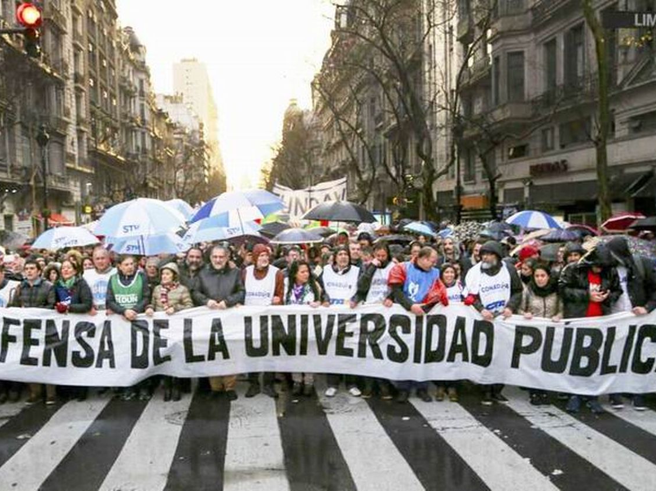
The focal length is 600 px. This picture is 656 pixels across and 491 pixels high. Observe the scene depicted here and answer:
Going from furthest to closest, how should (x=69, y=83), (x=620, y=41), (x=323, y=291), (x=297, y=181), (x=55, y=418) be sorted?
(x=297, y=181)
(x=69, y=83)
(x=620, y=41)
(x=323, y=291)
(x=55, y=418)

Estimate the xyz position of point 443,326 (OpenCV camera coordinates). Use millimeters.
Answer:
(1323, 942, 7079)

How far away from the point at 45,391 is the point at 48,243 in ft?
14.5

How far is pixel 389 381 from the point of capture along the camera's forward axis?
7.30 metres

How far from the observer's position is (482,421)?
20.8 ft

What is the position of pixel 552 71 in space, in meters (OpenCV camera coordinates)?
(9.99, -7.80, 27.71)

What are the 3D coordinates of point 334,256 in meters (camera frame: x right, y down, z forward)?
(0.08, 0.15, 7.80)

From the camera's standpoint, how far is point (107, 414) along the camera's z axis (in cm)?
649

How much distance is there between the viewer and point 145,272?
7.91 meters

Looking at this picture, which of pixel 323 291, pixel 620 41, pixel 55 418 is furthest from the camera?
pixel 620 41

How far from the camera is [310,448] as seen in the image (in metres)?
5.57

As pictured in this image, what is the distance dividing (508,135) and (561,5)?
5.65 meters

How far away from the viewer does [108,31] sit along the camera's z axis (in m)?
60.4

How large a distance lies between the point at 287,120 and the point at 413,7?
1611 inches

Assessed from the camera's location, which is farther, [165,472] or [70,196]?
[70,196]

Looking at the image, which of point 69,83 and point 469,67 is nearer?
point 469,67

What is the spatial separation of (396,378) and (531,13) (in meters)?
26.2

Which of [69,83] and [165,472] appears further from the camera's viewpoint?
[69,83]

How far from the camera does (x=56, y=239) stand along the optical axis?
10727mm

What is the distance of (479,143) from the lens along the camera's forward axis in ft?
110

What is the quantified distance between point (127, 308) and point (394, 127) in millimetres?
38089

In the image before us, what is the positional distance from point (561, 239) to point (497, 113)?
63.1 feet

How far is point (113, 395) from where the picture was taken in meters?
7.11
